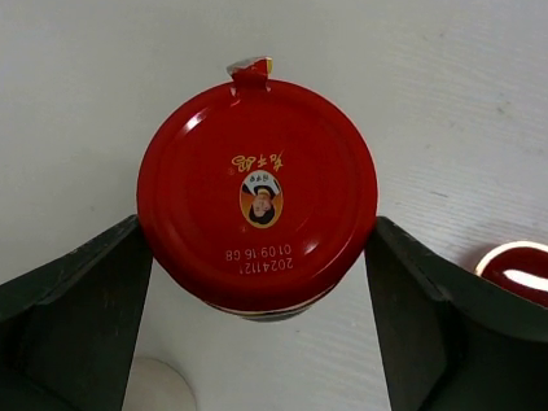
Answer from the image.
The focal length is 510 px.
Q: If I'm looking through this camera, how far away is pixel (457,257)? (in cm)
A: Its depth is about 29.4 centimetres.
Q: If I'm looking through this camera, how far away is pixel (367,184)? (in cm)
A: Its depth is about 13.8 centimetres.
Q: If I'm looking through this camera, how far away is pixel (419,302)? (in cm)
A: Its depth is about 9.7 centimetres.
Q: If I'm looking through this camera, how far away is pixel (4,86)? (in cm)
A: Its depth is about 31.3 centimetres.
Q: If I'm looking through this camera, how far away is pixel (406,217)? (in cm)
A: Its depth is about 29.8 centimetres.
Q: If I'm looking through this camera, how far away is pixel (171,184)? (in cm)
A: Its depth is about 13.6 centimetres.
